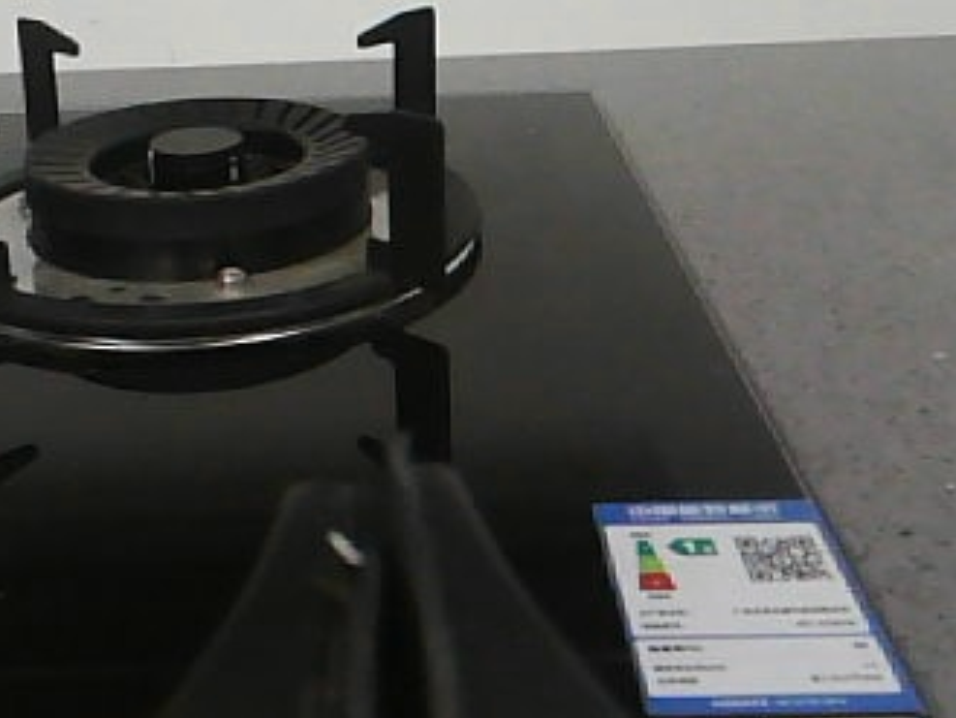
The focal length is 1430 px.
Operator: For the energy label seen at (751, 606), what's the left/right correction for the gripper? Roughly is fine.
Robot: 0.07 metres right
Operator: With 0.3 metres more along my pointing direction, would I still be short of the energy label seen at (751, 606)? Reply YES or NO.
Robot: NO
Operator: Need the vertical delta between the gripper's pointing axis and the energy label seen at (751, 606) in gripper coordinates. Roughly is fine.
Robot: 0.09 metres down
